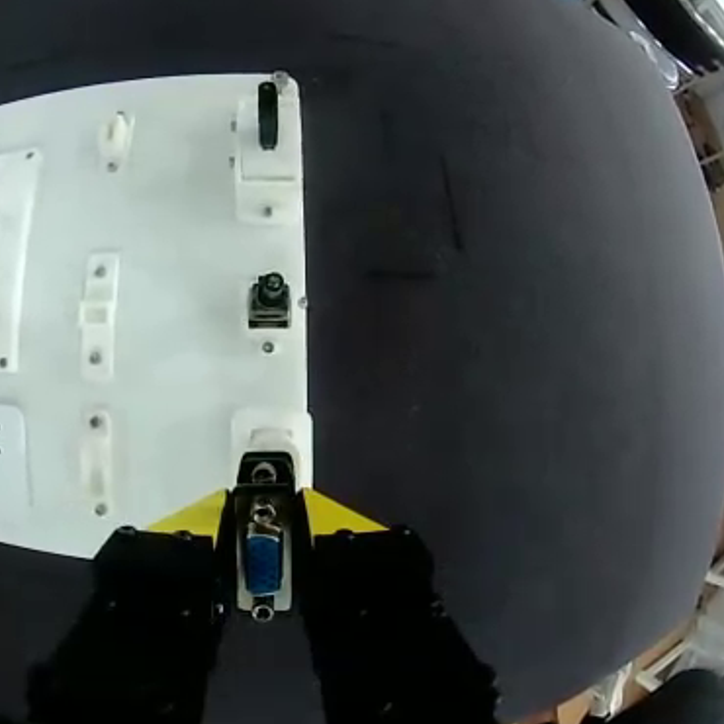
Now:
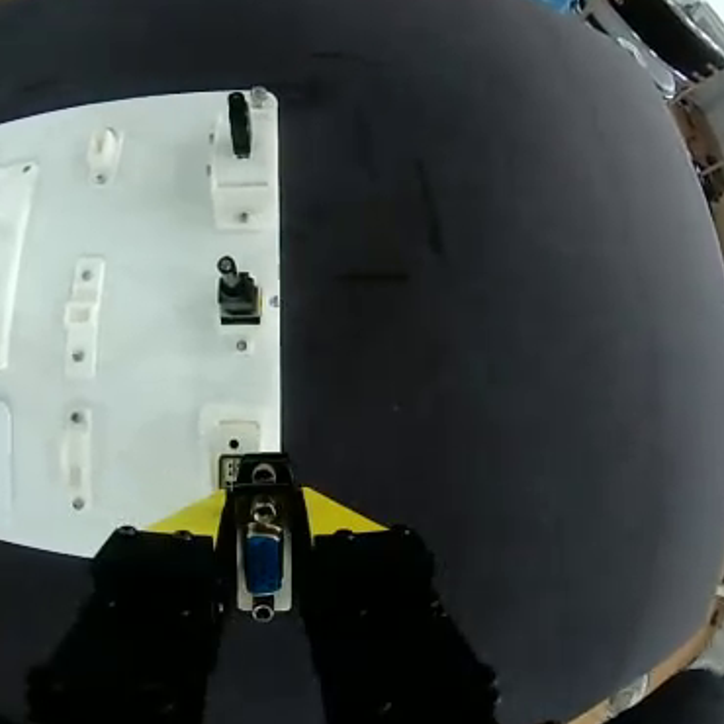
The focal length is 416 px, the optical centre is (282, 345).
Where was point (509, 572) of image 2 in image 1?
[517, 561]
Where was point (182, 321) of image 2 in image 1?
[205, 322]
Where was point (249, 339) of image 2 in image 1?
[276, 341]
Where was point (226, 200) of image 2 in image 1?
[249, 194]
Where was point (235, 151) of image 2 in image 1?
[261, 142]
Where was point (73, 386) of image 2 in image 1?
[90, 389]
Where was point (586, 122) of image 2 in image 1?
[600, 118]
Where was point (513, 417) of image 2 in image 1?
[526, 415]
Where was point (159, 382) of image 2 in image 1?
[182, 385]
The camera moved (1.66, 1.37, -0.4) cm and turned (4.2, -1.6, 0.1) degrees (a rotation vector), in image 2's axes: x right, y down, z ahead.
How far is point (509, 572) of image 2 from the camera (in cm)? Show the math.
Same point in image 1: (517, 561)
Lens distortion: too large to triangulate
Depth by eye ≈ 18.2 cm
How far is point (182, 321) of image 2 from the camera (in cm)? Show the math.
Same point in image 1: (205, 322)
Lens distortion: small
Without the rotation = (205, 322) rotated by (-4.2, 1.6, -0.1) degrees = (217, 353)
Shift in x = 217 − 182 = 35 px
Pixels from centre = 217 − 282 = -65 px
Depth = (focal length × move right − pixels from centre × move ahead) / shift = (416 × 1.66 − (-65) × (-0.4)) / 35 = (690.56 − 26) / 35 = 664.56 / 35 = 19.0 cm
